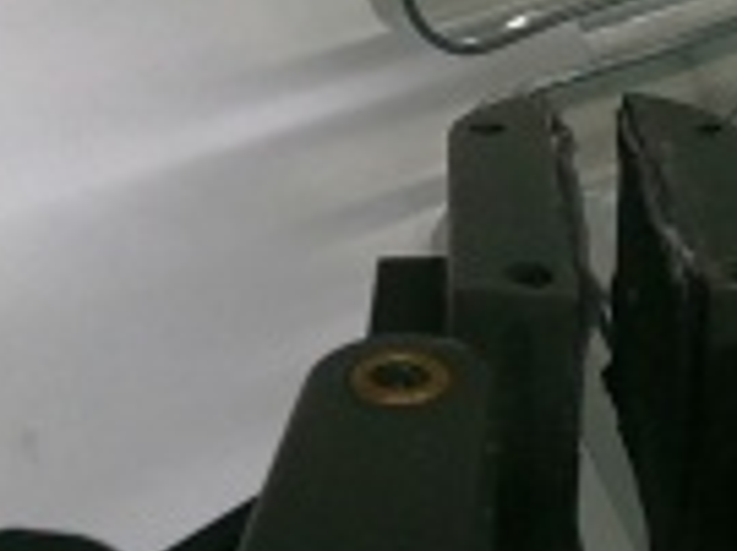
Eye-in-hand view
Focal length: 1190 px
### Estimate how far the point at [313, 264] lies from the point at [84, 286] in the physical scene. No need to be exact.
3cm.

### In this image, which is closer: the point at [674, 460] or the point at [499, 79]?
The point at [674, 460].

### Given the point at [275, 537] and the point at [313, 264], return the one closer to the camera.
The point at [275, 537].

### In this photo, does the point at [117, 504] lie less than 30cm from the point the shot was taken from? (yes/no)
Yes.

### How far is the point at [84, 286] from where the picture was taken? No need to be exact.
14cm.

### How far is the point at [155, 122] from me, looking through this camera? No need to be exact.
15cm.

### Taking depth into account, what's the distance between the point at [155, 122] and the point at [275, 537]? No need to be exact.
9cm.

